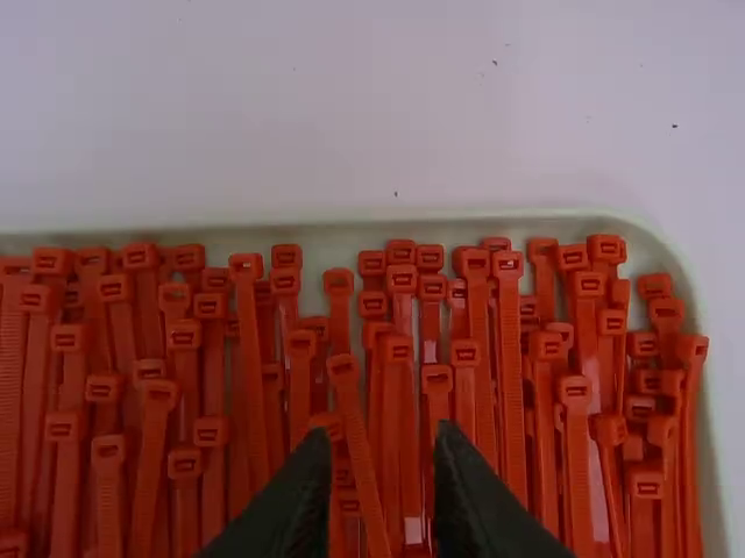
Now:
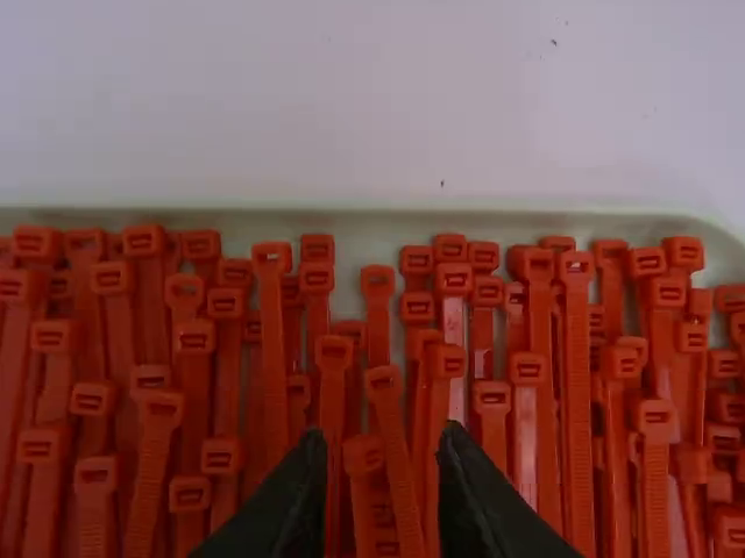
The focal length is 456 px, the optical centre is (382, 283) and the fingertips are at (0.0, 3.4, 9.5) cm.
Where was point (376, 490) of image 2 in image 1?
[340, 457]
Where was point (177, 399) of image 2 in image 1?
[171, 386]
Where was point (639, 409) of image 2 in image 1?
[561, 385]
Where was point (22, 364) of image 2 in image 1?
[45, 362]
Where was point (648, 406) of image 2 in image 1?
[569, 381]
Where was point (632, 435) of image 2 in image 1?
[557, 407]
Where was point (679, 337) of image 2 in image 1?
[599, 322]
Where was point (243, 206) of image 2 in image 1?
[221, 223]
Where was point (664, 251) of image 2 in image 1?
[586, 248]
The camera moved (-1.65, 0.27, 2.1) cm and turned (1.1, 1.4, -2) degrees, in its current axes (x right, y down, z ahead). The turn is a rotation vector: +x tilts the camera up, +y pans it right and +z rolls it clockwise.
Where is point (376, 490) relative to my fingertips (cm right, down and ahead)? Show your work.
Match in image 1: (340, 457)
Lens distortion: small
Without the rotation = (340, 457) rotated by (-1.1, -1.4, 2) degrees = (322, 466)
Disparity in x = 322 - 376 = -54 px
Pixels from centre = 322 - 382 = -60 px
Depth = (focal length · move right - pixels from centre · move ahead) / disparity = (456 · (-1.65) - (-60) · 2.1) / (-54) = (-752.4 - (-126)) / (-54) = -626.4 / (-54) = 11.6 cm
Right of the camera = (x - centre x) · depth / focal length = (376 - 382) · 11.6 / 456 = -0.2 cm
Down from the camera = (y - centre y) · depth / focal length = (490 - 283) · 11.6 / 456 = 5.3 cm
From the fingertips = (right, down, depth) - fingertips = (-0.2, 5.3, 11.6) - (0.0, 3.4, 9.5) = (-0.2, 1.9, 2.1) cm
If I closed now, would that point be between the fingertips? no
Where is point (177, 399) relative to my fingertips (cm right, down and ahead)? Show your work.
Match in image 1: (171, 386)
Lens distortion: small
Without the rotation = (171, 386) rotated by (-1.1, -1.4, 2) degrees = (153, 389)
Disparity in x = 153 - 177 = -24 px
Pixels from centre = 153 - 382 = -229 px
Depth = (focal length · move right - pixels from centre · move ahead) / disparity = (456 · (-1.65) - (-229) · 2.1) / (-24) = (-752.4 - (-480.9)) / (-24) = -271.5 / (-24) = 11.3 cm
Right of the camera = (x - centre x) · depth / focal length = (177 - 382) · 11.3 / 456 = -5.1 cm
Down from the camera = (y - centre y) · depth / focal length = (399 - 283) · 11.3 / 456 = 2.9 cm
From the fingertips = (right, down, depth) - fingertips = (-5.1, 2.9, 11.3) - (0.0, 3.4, 9.5) = (-5.1, -0.5, 1.8) cm
If I closed now, would that point be between the fingertips? no
